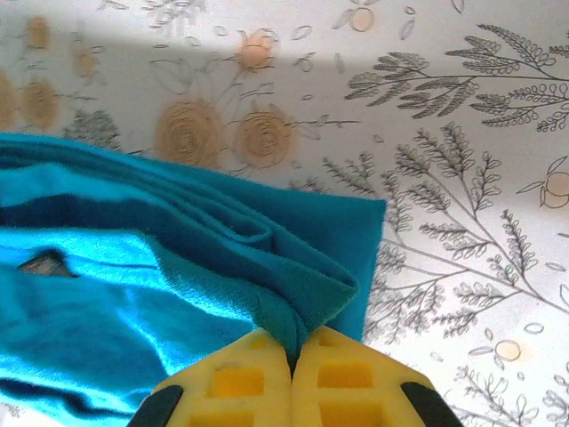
In this image, is the surface at (548, 68) over 18 cm away from the camera? (yes/no) No.
How far away from the viewer does the surface at (476, 275) sit? Measure in centimetres. Answer in a sentence. From the viewpoint of this photo, the surface at (476, 275) is 14.1 cm away.
Please tell me the depth of the surface at (440, 182) as seen from the camera. Measure in centimetres. Answer in a sentence. The camera sees the surface at (440, 182) at a depth of 14.0 cm.
Out of the surface at (189, 159) and the surface at (527, 328), which one is the farther away? Answer in a sentence. Of the surface at (189, 159) and the surface at (527, 328), the one sitting further away is the surface at (189, 159).
distance camera the surface at (483, 132)
Measure in centimetres. Answer in a sentence. The depth of the surface at (483, 132) is 13.3 cm.
What's the 3D distance the surface at (548, 68) to the surface at (440, 182)? Measure in centimetres. Answer in a sentence. Going straight from the surface at (548, 68) to the surface at (440, 182) covers 5.3 cm.
The surface at (527, 328) is how far from the surface at (483, 132)? Measure in centimetres. Answer in a sentence. The estimated distance from the surface at (527, 328) to the surface at (483, 132) is 8.1 cm.
What's the distance to the surface at (165, 57) from the camera position? Measure in centimetres. Answer in a sentence. The estimated depth of the surface at (165, 57) from the camera is 17.3 cm.
